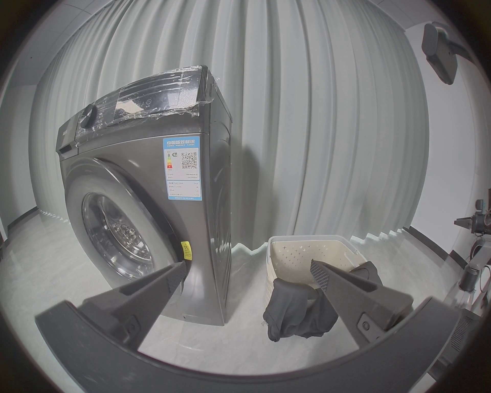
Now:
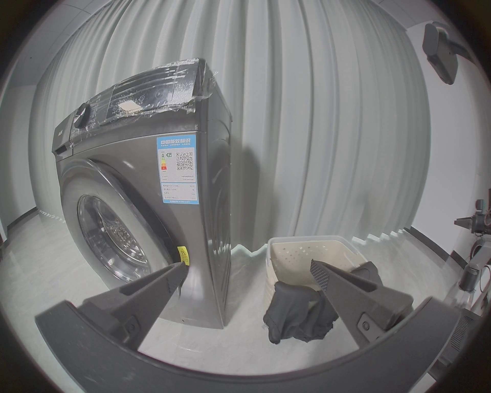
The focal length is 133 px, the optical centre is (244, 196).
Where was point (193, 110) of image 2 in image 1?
[197, 114]
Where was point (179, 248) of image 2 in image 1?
[182, 243]
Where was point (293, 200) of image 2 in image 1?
[292, 200]
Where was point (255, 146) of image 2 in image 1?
[254, 146]
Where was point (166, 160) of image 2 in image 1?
[172, 159]
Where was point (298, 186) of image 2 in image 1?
[297, 186]
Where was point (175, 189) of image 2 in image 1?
[180, 186]
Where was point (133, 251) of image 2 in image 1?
[136, 248]
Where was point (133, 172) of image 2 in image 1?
[139, 170]
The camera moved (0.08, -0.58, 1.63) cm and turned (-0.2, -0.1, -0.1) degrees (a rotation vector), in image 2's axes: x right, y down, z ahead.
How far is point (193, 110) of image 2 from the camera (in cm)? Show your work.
Same point in image 1: (197, 114)
Lens distortion: too large to triangulate
Estimated depth ≈ 15.8 cm
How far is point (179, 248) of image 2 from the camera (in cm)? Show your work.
Same point in image 1: (182, 243)
Lens distortion: too large to triangulate
Estimated depth ≈ 24.4 cm
